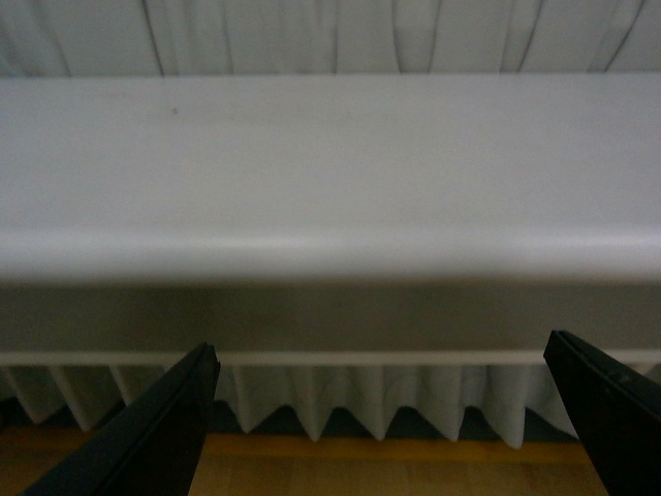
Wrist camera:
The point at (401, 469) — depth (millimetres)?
The camera is 805mm from the point at (401, 469).
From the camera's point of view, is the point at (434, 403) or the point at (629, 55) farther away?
It would be the point at (434, 403).
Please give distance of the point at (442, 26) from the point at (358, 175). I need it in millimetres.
309mm or so.
